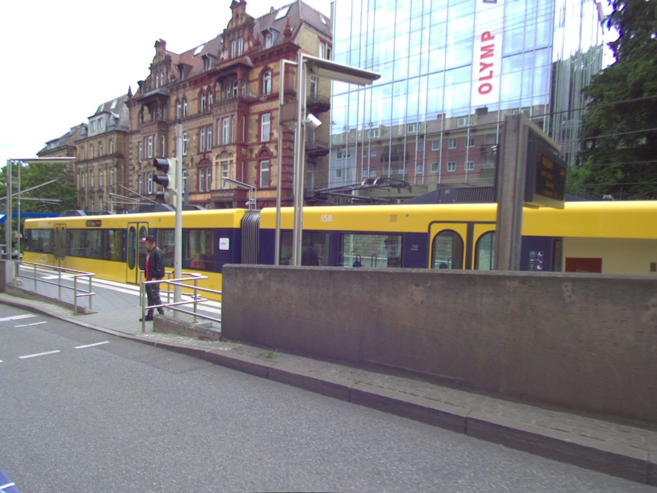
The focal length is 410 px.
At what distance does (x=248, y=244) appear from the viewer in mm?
10605

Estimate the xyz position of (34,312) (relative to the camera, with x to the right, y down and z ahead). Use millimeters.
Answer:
(-7138, 1564, 9460)

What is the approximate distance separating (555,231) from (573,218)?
0.93 ft

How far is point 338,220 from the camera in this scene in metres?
8.67

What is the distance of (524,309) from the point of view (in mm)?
3519

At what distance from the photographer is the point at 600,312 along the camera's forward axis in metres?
3.20

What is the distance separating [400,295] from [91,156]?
198 feet

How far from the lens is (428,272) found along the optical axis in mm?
4002

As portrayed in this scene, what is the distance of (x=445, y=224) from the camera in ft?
23.7

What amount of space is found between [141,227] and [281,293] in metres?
10.1

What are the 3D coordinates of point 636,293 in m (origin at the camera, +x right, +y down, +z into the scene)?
(2.20, 0.33, 3.11)

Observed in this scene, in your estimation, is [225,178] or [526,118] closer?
[526,118]

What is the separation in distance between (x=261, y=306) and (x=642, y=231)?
738 centimetres

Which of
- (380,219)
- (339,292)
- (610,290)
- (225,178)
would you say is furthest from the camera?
(225,178)

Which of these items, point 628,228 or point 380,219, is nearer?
point 628,228

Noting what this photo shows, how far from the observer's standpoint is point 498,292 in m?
3.67

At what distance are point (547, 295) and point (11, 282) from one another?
15.4 meters

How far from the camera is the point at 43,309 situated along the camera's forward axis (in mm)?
9477

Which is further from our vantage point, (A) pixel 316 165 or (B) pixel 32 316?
(A) pixel 316 165

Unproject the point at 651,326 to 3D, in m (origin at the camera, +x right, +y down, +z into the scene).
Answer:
(2.24, 0.54, 3.04)

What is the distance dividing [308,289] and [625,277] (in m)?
2.98

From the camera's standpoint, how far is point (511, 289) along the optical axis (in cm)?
360

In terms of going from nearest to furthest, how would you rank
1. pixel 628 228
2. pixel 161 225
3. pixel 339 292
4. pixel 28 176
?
pixel 339 292
pixel 628 228
pixel 161 225
pixel 28 176
